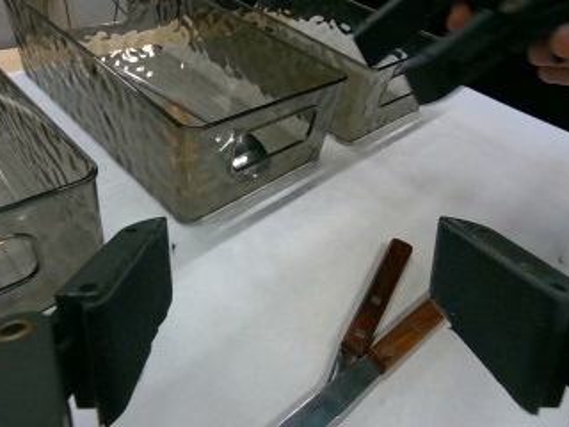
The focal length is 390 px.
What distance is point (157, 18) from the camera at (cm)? 42.1cm
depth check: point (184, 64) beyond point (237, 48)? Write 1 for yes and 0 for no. 1
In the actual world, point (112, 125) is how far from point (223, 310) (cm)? 15.2cm
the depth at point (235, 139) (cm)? 23.7cm
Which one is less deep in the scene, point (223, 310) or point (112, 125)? Point (223, 310)
